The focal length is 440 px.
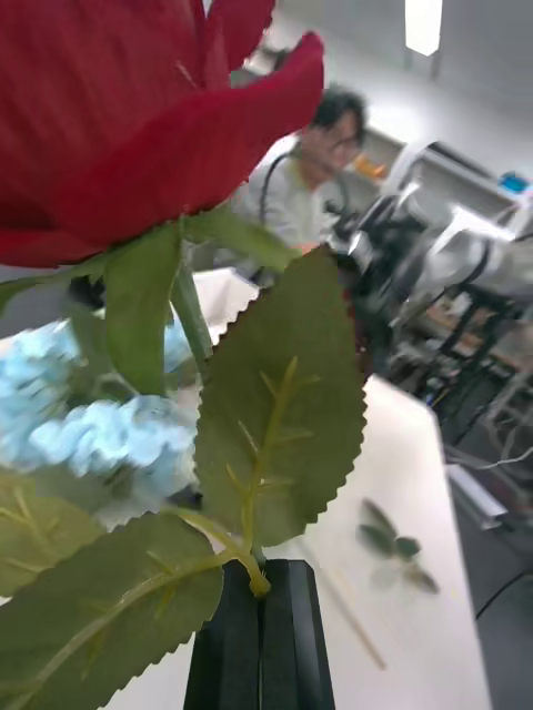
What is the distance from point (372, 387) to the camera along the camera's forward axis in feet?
3.564

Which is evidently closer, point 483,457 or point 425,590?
point 425,590

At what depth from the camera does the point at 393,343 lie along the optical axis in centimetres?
45.4

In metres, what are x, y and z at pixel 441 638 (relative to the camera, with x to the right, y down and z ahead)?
(0.203, 0.325, 0.493)

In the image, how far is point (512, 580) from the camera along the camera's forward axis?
2.010m

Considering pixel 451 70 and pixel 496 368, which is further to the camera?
pixel 451 70

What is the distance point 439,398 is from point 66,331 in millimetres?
1142

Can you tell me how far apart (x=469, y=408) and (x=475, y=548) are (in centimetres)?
162.9

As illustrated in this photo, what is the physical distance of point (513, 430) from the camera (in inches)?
136.38

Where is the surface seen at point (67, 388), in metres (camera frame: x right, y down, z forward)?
(-0.218, 0.037, 0.480)

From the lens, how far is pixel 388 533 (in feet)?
1.990

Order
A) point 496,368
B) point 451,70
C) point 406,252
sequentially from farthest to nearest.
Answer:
point 451,70
point 496,368
point 406,252

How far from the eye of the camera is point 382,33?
402.4 cm

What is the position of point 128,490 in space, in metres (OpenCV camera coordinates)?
(-0.138, 0.138, 0.442)

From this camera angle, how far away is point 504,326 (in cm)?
117.1

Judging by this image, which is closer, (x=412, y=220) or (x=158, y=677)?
(x=158, y=677)

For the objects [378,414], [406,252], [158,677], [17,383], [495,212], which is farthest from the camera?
[495,212]

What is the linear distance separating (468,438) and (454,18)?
333.5 centimetres

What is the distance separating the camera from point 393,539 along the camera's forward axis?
1.970ft

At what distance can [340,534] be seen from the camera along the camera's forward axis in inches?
22.28

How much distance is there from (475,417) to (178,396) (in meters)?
3.317

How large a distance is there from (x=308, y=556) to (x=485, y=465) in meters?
2.839

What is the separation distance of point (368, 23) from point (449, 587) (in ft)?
16.016
